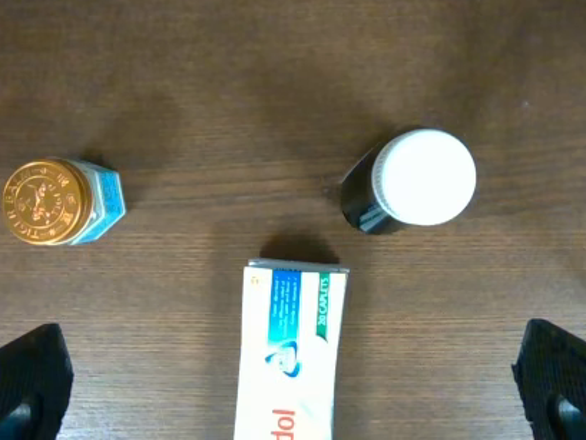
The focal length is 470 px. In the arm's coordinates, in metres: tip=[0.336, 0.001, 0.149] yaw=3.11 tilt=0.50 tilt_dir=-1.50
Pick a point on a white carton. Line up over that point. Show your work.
White carton: pixel (291, 290)
Where the gripper would land: (311, 263)
Error right in the image ~ -0.009 m
Error up in the image ~ -0.012 m
Image right, in the arm's axes = (cos(yaw), sin(yaw)) = (cos(3.11), sin(3.11)) = (-1.000, 0.032)
Image up, in the arm's axes = (-sin(yaw), cos(yaw)) = (-0.032, -1.000)
Move = error right * image right + error up * image up = -0.009 * (-1.000, 0.032) + (-0.012) * (-0.032, -1.000) = (0.009, 0.012) m
Goal = tip + move = (0.336, 0.001) + (0.009, 0.012) = (0.345, 0.013) m
Distance to move = sqrt(0.009**2 + 0.012**2) = 0.015 m
Lined up before the move (within 0.02 m)? 0.015 < 0.02, so yes
